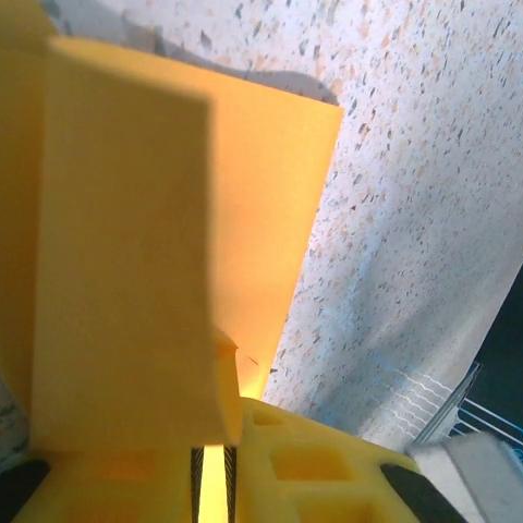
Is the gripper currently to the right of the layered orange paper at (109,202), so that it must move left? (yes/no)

Yes.

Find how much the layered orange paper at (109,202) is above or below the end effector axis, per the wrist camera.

Looks like 5.7 centimetres up.

